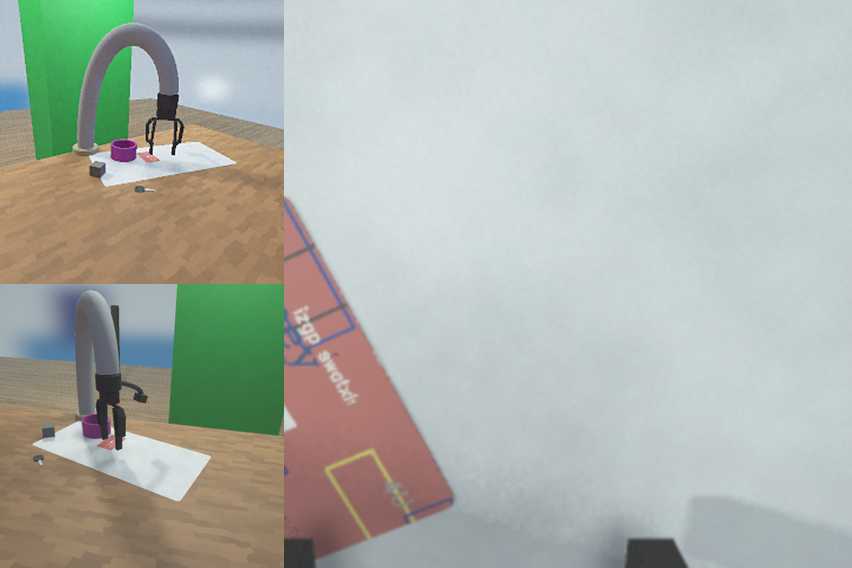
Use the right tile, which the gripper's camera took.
- checking depth order, pixel (495, 187) or pixel (727, 558) nearer the camera?
- The nearer one is pixel (495, 187).
- checking depth order, pixel (668, 397) or pixel (324, 298) nearer the camera?
- The nearer one is pixel (324, 298).
- Depth estimate for pixel (361, 466), please. I need it in centimetres. Roughly is fine.
- Its depth is about 14 cm.
- Along the viewing direction, how far away is pixel (658, 347) in centimetres? Roughly is fine.
- The depth is 14 cm.
- Give the depth of pixel (650, 486) relative to the camera. I need it in centimetres. Roughly is fine.
- Its depth is about 16 cm.
- Compute the norm of the vector from pixel (361, 466) to pixel (658, 347). I need it in centimetres. Roughly is fine.
- That's roughly 8 cm.
